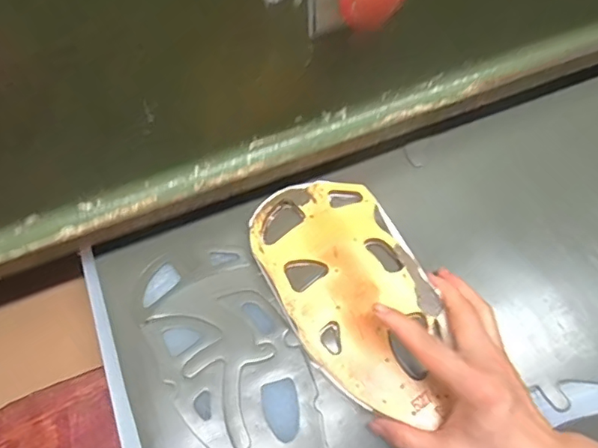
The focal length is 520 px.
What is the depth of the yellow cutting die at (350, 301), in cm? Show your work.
Edge pixels: (286, 187), (438, 427)
True size: about 20.9 cm
Size in the image = sqrt((438 - 286)^2 + (427 - 187)^2) = 284 px
Depth = focal length * true size / size in the image = 520 * 20.9 / 284 = 38.3 cm
